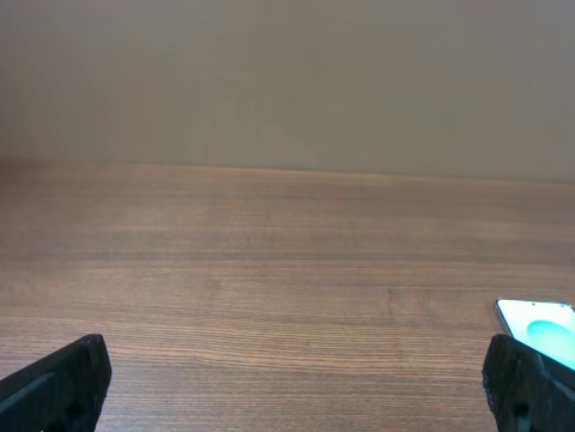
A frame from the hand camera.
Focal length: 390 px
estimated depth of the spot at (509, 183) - 0.61 m
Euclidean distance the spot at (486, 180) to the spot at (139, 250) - 0.52 m
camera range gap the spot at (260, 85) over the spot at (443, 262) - 0.15 m
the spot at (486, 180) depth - 0.61 m
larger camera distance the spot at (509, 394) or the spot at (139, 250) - the spot at (139, 250)
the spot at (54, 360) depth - 0.08 m
